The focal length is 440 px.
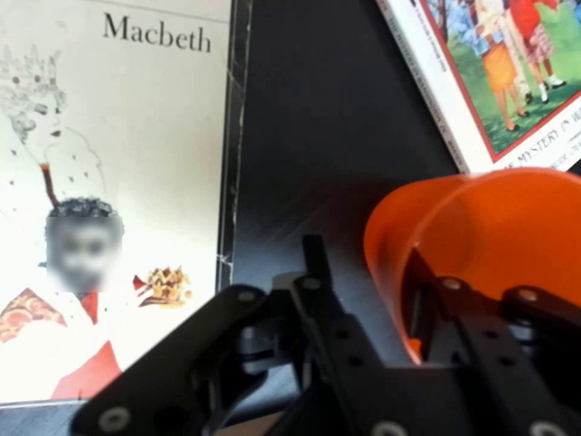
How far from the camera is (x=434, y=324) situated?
0.12m

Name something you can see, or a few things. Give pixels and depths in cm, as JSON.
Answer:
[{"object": "cup", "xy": [519, 242], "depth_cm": 19.4}]

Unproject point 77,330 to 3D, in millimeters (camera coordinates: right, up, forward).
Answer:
(-85, -45, 175)

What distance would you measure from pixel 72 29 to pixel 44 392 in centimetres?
14.0

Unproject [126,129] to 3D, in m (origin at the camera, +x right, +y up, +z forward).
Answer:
(-0.063, 0.034, 0.167)

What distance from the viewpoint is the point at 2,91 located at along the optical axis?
151 millimetres

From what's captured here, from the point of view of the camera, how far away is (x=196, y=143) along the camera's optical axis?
0.18 meters

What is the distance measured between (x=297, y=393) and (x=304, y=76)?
14.8 cm

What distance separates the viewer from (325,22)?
197 millimetres

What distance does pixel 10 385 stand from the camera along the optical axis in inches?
6.70

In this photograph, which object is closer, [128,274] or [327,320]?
[327,320]

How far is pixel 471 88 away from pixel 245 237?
0.428ft

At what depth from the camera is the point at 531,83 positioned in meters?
0.23

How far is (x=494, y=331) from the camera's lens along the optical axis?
99 millimetres

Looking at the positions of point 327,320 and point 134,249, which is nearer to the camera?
point 327,320

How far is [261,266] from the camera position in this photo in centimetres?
20.0

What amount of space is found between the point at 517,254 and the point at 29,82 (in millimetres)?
205
